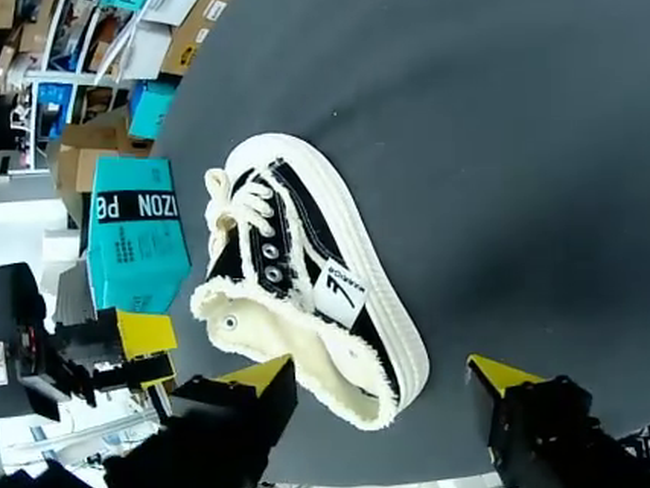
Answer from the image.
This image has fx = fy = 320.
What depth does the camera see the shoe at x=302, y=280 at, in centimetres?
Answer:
The camera is 19.5 centimetres from the shoe at x=302, y=280.
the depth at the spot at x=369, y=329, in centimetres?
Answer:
It's about 20.2 centimetres away.
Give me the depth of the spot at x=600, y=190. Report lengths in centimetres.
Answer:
That's 12.7 centimetres.
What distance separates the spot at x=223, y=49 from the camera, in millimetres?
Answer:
About 403 millimetres.
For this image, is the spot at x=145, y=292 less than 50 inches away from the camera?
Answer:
Yep
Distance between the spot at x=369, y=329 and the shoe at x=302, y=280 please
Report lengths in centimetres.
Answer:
About 5.4 centimetres apart.
